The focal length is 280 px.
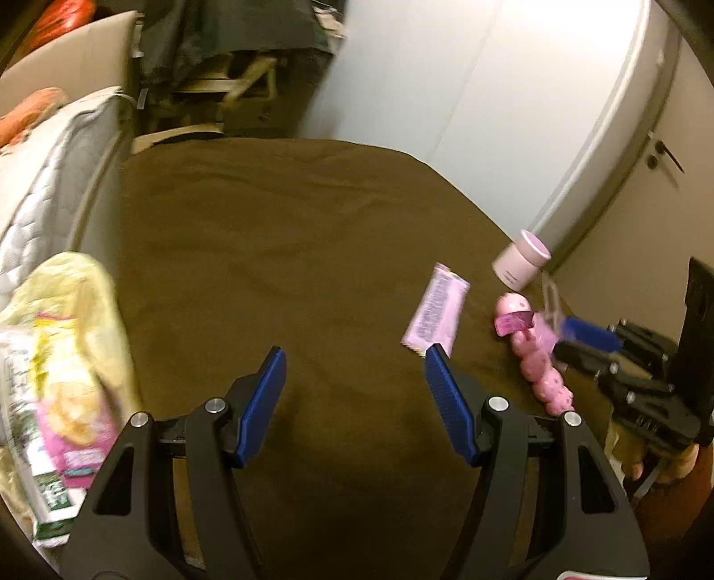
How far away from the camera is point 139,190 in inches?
7.85

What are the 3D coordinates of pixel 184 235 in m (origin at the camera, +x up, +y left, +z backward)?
(0.039, 0.134, -0.184)

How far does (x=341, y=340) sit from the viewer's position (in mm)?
177

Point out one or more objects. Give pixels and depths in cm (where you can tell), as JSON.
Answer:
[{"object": "tipped pink cup", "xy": [520, 262], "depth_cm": 29.5}, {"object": "pink toy", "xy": [536, 358], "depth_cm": 20.1}, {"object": "flat pink wrapper", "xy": [434, 312], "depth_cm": 22.6}, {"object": "mattress", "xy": [48, 179]}]

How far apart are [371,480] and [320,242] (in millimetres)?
185

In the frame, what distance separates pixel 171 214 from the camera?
0.193 meters

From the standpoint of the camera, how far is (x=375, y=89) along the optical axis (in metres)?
0.841

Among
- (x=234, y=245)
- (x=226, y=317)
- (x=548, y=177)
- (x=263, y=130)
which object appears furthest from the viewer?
(x=263, y=130)

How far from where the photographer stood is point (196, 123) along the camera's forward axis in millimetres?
983

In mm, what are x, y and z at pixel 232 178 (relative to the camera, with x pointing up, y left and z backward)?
(111, 127, -252)

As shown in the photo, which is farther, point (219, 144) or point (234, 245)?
point (219, 144)

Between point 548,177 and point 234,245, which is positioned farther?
point 548,177

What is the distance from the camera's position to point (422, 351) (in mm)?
194

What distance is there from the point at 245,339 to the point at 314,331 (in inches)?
1.77

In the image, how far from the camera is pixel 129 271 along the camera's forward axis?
0.147m

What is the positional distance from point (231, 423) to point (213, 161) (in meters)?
0.291

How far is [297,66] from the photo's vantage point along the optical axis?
2.365ft

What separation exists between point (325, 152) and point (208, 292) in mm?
286
